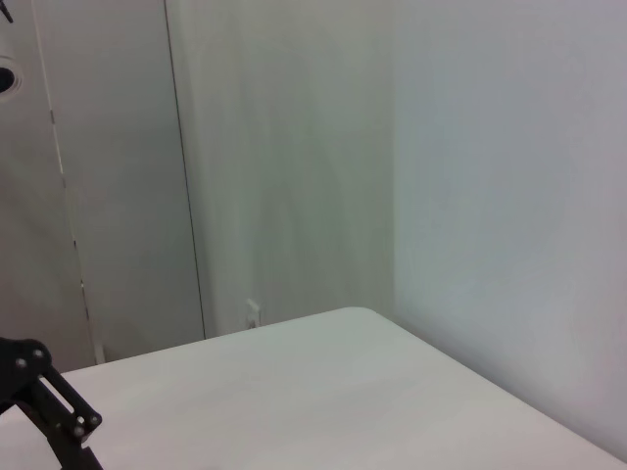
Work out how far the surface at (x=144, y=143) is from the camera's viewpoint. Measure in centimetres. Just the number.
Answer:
164.0
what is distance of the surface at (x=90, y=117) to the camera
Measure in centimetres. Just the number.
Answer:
157.9
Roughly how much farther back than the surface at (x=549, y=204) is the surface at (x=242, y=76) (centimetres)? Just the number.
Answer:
65.9
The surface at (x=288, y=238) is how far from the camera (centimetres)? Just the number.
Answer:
112.2
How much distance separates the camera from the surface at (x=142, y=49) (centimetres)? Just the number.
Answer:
158.0
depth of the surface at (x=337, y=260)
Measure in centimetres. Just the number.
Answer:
95.1
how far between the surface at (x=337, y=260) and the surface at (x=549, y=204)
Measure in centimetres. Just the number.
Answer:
45.8
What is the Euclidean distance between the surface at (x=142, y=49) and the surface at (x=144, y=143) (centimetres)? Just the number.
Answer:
24.6
